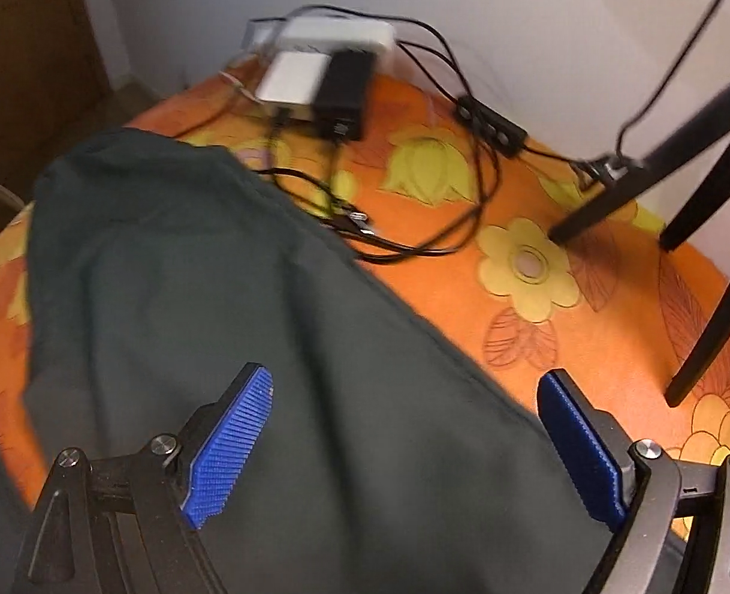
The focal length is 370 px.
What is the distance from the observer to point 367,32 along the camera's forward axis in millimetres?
227

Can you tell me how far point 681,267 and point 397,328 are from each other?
0.670 ft

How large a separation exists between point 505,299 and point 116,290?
220 millimetres

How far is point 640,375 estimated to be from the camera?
6.05 inches

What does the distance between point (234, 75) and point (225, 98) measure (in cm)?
5.1

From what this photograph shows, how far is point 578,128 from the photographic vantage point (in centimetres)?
21.2

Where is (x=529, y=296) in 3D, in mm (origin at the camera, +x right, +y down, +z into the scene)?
(86, 0, 182)

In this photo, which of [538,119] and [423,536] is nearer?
[423,536]

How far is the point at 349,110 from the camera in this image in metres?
0.225

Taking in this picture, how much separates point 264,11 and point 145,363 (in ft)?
1.400

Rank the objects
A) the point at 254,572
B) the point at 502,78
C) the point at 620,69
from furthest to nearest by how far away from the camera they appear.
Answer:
1. the point at 502,78
2. the point at 620,69
3. the point at 254,572

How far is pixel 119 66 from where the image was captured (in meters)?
0.998

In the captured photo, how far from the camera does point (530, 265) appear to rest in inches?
7.57

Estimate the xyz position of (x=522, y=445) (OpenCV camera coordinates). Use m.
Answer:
(0.066, 0.065, 0.140)

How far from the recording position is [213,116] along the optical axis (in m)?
0.290

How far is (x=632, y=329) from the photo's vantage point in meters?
0.167

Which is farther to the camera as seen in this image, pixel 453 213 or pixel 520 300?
pixel 453 213

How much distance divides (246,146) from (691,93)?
0.315 meters

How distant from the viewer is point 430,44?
9.37 inches

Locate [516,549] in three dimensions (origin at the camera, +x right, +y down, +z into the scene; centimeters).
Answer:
(5.8, 10.5, 11.6)

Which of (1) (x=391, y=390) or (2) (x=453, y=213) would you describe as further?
(2) (x=453, y=213)

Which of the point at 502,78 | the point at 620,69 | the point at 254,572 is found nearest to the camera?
the point at 254,572

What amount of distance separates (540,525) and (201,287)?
20.1 centimetres
